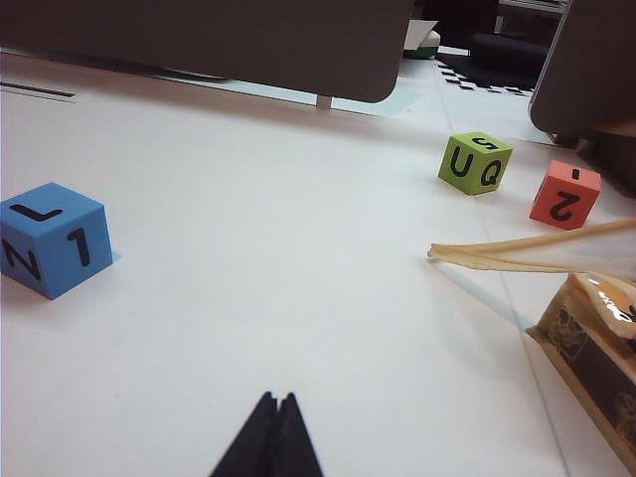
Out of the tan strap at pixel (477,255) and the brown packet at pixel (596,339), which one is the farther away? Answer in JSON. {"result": "tan strap"}
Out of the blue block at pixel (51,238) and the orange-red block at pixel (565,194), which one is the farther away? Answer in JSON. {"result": "orange-red block"}
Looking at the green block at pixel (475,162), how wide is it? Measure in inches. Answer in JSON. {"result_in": 2.8}
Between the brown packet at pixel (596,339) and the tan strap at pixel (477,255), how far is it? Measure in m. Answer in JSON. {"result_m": 0.130}
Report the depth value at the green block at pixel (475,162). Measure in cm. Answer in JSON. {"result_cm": 49.5}
